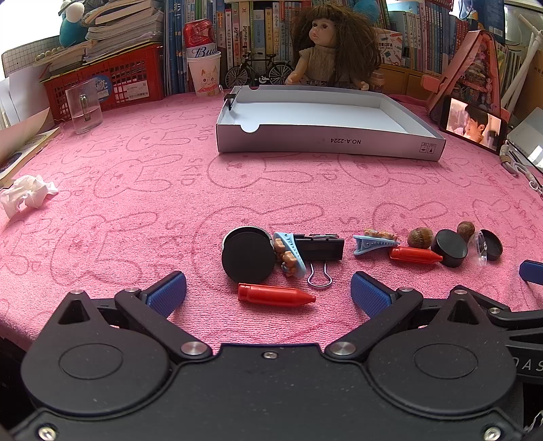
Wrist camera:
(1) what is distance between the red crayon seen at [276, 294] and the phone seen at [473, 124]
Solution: 52.4cm
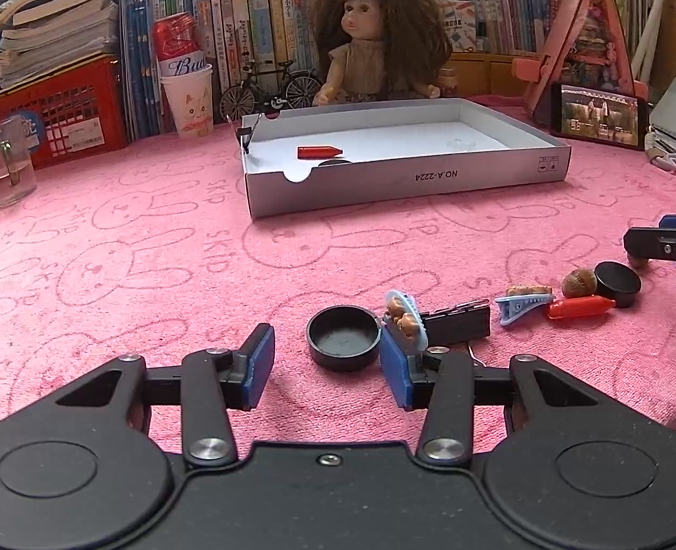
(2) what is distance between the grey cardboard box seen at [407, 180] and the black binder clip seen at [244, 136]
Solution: 17.7cm
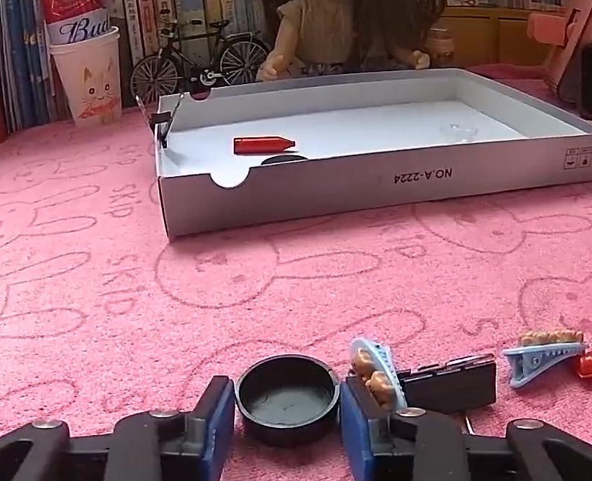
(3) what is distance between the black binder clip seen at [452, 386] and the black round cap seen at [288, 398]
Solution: 5.4cm
